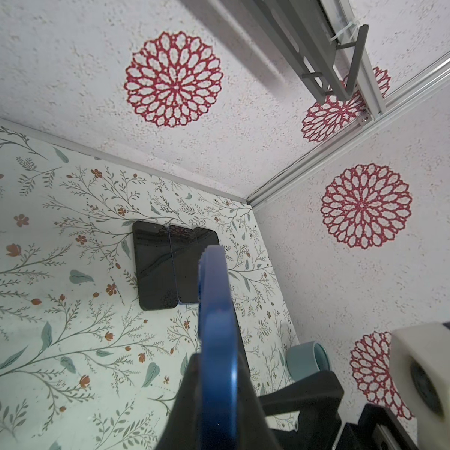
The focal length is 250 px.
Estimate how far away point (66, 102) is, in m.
0.40
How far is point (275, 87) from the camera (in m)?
0.50
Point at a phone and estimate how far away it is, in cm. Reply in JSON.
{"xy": [152, 244], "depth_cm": 43.6}
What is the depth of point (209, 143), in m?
0.58
